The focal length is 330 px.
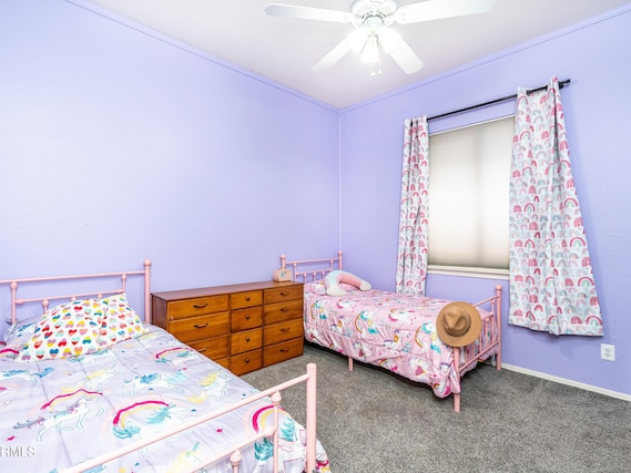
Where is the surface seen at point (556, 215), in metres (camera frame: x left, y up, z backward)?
(-1.91, 0.17, -2.65)

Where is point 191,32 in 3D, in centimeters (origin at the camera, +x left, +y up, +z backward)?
(101, 166, -269)

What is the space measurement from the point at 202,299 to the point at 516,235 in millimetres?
2677

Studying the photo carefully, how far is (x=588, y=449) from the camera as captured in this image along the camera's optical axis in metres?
1.88

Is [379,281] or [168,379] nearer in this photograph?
[168,379]

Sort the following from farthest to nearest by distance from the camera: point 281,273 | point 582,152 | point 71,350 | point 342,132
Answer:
point 342,132 → point 281,273 → point 582,152 → point 71,350

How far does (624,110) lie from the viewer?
2.44 meters

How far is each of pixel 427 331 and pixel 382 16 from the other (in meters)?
2.07

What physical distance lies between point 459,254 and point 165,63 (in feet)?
10.4

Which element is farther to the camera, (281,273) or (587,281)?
(281,273)

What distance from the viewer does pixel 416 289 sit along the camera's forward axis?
3452mm

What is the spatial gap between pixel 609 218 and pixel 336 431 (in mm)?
2499

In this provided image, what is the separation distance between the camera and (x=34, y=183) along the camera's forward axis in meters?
2.16

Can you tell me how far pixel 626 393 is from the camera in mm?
2441

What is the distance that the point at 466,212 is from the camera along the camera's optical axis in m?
3.25

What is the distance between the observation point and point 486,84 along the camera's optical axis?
3111mm

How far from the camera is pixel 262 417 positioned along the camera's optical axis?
3.98 ft

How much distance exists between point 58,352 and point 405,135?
3.41 meters

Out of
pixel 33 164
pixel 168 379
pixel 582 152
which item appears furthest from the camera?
pixel 582 152

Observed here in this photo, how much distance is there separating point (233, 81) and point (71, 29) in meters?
1.29

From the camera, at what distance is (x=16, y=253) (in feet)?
6.90

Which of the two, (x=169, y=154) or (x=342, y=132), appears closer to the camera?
(x=169, y=154)

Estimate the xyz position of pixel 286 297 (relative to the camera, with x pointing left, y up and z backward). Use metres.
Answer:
(0.28, -0.59, -3.20)
